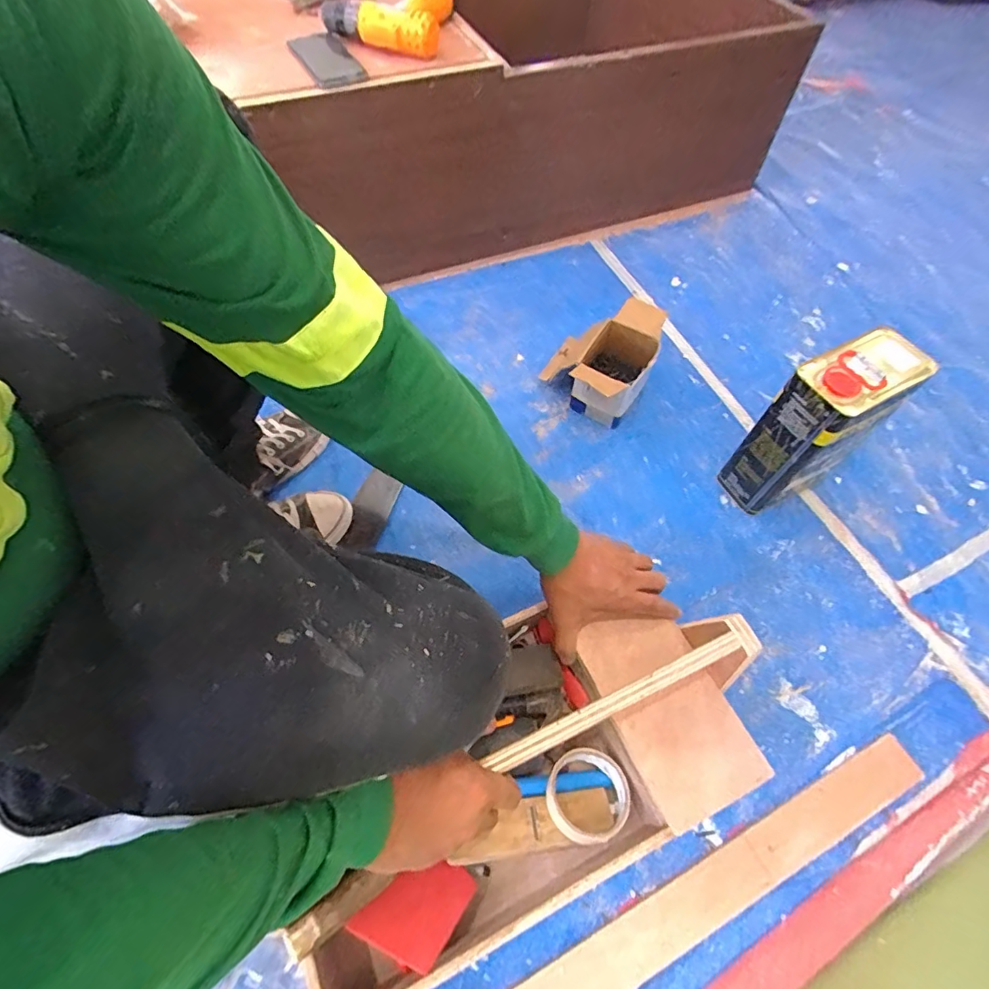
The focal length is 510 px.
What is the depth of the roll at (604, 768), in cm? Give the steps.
Edge pixels: (588, 747), (588, 846)
Real span ≈ 10.6 cm
Span in pixels = 846 − 747 = 99 px
Depth = focal length × real span / span in pixels = 510 × 10.6 / 99 = 54.6 cm
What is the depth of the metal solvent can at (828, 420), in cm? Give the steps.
Edge pixels: (729, 496), (902, 335)
Real span ≈ 32.2 cm
Span in pixels = √((902 − 729)² + (496 − 335)²) = 236 px
Depth = focal length × real span / span in pixels = 510 × 32.2 / 236 = 69.6 cm
